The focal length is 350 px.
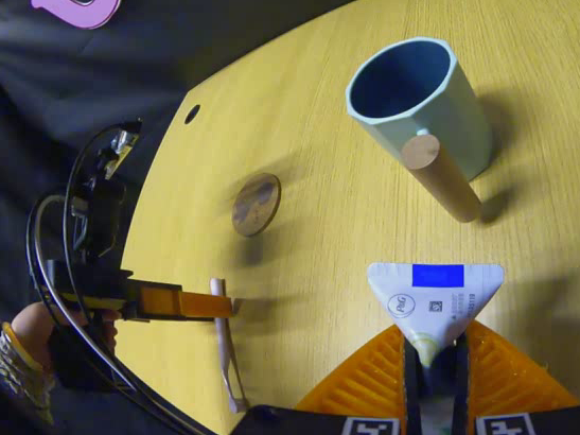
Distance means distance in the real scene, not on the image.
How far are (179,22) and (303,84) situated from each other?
0.362m

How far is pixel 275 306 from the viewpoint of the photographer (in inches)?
13.11

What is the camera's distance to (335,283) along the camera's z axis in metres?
0.291

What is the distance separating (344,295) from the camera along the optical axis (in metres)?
0.281

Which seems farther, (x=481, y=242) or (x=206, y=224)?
(x=206, y=224)

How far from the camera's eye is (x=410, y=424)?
0.071 m

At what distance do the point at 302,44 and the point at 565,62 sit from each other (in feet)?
1.375

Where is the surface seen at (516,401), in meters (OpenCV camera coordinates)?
(0.055, 0.063, 0.068)

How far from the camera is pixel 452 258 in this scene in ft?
0.728

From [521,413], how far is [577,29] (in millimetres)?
363

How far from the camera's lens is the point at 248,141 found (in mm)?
474

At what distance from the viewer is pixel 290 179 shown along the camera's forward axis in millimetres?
380

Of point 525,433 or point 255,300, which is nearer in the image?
point 525,433

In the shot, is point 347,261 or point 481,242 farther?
point 347,261

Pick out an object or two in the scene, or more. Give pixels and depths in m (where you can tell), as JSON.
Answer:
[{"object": "toothbrush", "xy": [223, 338], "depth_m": 0.362}, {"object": "coaster", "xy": [256, 204], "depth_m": 0.404}, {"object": "cup", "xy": [417, 102]}, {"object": "white toothpaste tube", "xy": [435, 298], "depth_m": 0.108}]

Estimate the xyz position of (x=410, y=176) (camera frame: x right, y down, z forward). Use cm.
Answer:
(10.1, -3.9, 27.2)

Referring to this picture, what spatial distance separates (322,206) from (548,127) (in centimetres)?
21.9

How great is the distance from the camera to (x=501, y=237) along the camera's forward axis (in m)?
0.200
